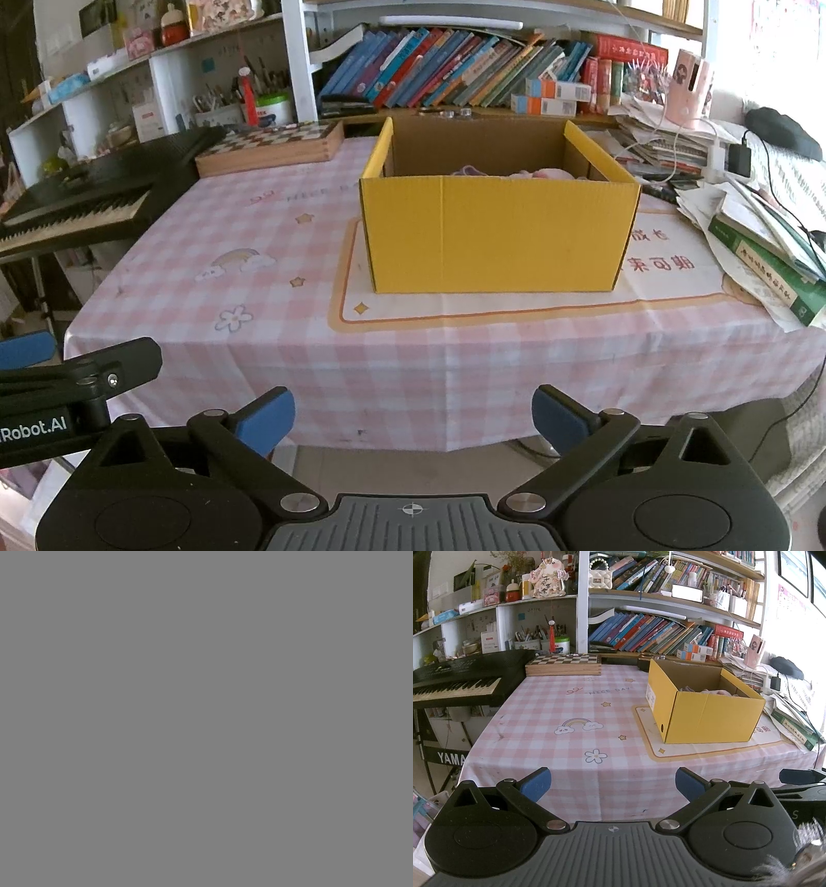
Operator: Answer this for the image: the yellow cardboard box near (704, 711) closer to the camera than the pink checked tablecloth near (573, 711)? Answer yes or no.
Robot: Yes.
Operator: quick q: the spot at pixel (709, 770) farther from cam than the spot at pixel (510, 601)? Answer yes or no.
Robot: No.
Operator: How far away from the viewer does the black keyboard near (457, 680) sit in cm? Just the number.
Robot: 60
